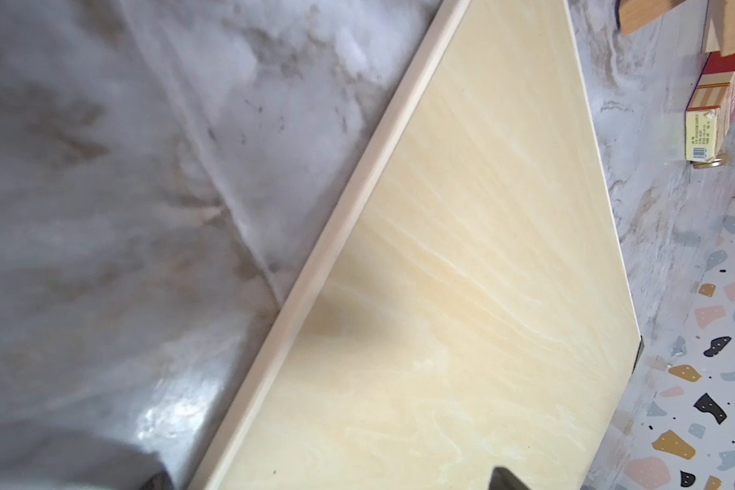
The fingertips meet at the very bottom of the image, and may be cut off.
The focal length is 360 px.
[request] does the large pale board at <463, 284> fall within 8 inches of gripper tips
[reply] yes
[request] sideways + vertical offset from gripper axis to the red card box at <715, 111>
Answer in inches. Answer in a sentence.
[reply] To line the gripper up with the red card box at <715, 111> in its own frame, it should move 12.0 inches to the right and 2.8 inches up.
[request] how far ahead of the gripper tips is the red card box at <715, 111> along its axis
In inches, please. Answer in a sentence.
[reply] Ignoring sideways offset, the red card box at <715, 111> is ahead of the fingertips along the gripper's axis by 9.9 inches.
